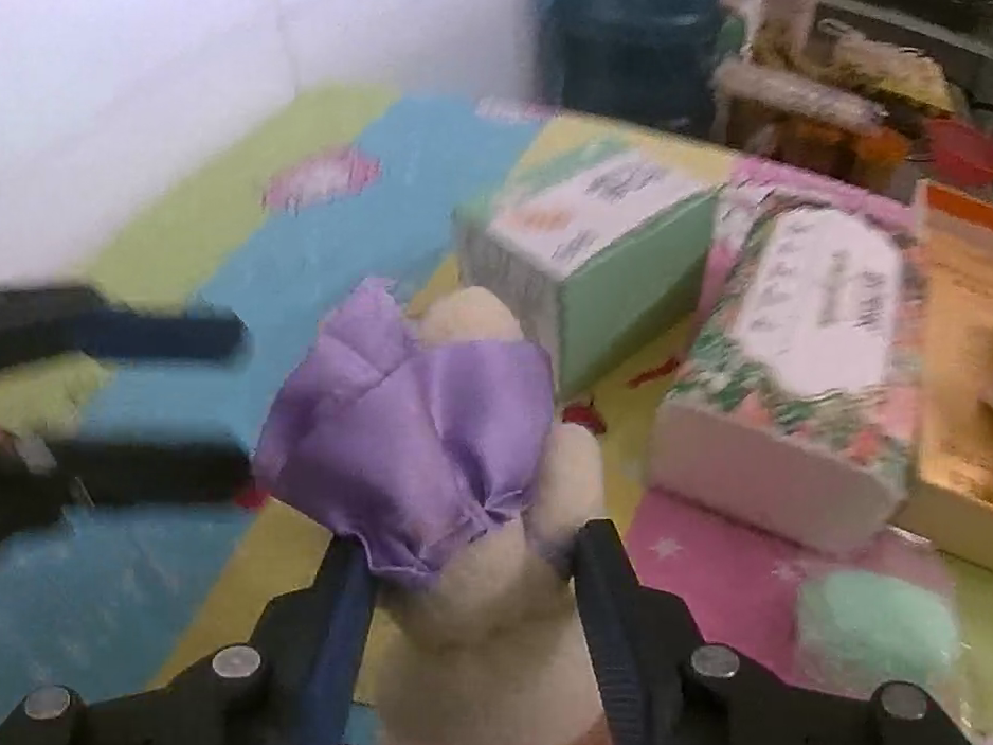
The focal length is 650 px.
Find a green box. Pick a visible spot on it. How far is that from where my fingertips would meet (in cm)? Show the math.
Where the fingertips would meet: pixel (483, 544), depth ≈ 12.9 cm
Green box: pixel (594, 244), depth ≈ 22.5 cm
Forward = object depth − fingertip depth = 22.5 − 12.9 = 9.6 cm
Right of the fingertips ≈ 4.0 cm
Down from the fingertips ≈ -7.9 cm
Straight-line distance = √(forward² + right² + down²) = √(9.6² + 4.0² + (-7.9)²) = 13.1 cm
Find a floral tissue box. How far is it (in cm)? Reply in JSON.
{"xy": [789, 417], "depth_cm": 17.9}
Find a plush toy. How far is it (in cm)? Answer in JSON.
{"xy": [423, 440], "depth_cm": 10.9}
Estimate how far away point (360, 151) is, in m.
0.431
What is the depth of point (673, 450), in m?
0.211
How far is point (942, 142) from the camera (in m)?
0.901
